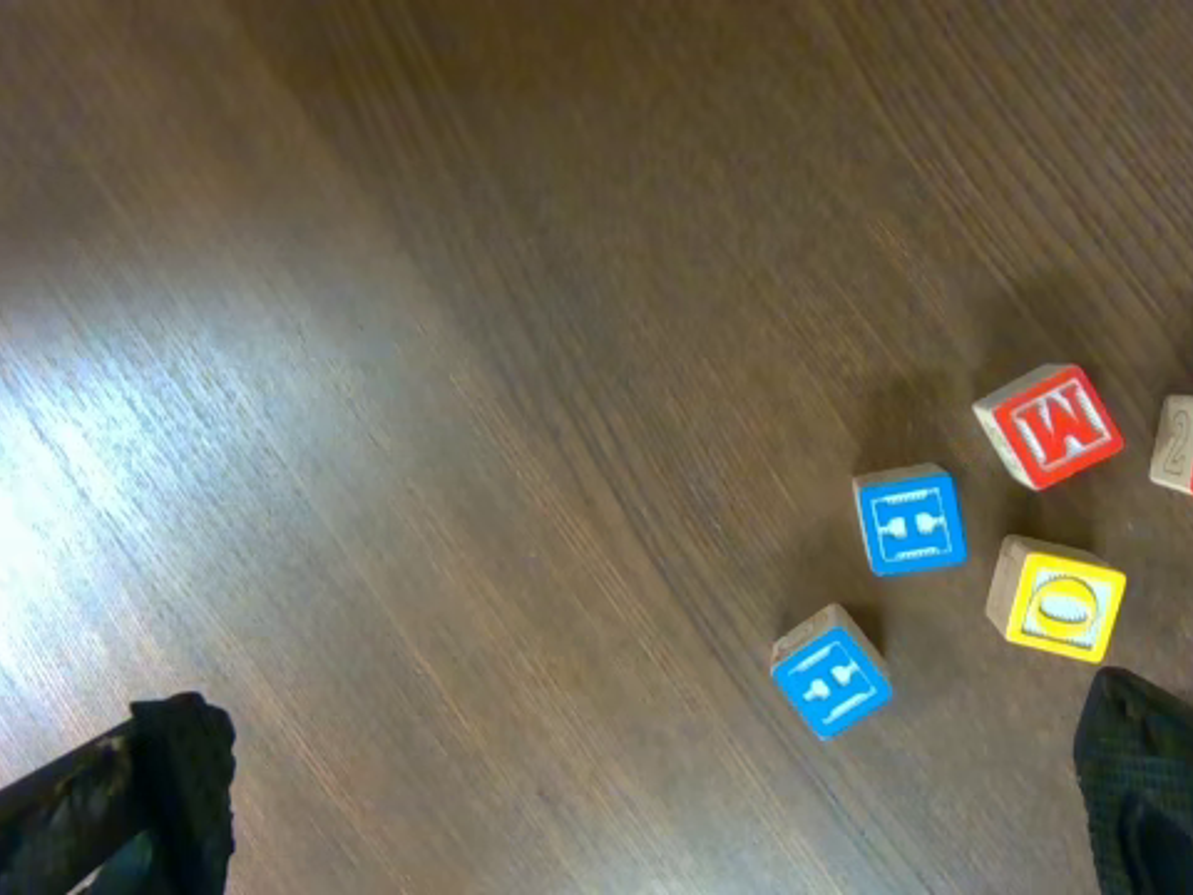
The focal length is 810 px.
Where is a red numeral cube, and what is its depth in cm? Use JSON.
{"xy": [1045, 421], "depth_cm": 25.1}
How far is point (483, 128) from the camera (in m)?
0.314
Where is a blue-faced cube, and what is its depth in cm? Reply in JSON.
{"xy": [913, 530], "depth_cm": 26.3}
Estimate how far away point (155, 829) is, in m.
0.080
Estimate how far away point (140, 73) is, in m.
0.345
